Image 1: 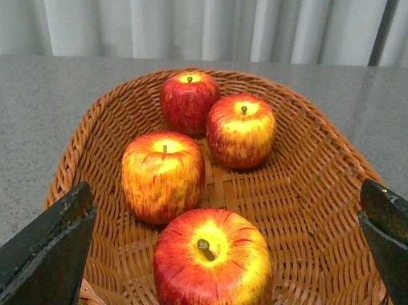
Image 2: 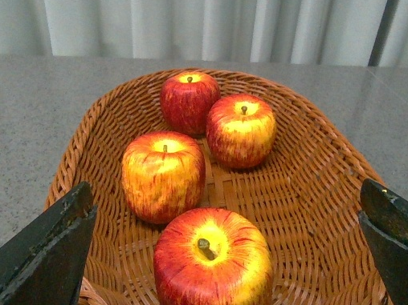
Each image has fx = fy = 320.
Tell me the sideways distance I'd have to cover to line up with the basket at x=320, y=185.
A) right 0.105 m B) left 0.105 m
A) right 0.105 m
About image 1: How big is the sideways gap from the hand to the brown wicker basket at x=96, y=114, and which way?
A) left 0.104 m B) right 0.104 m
A) left 0.104 m
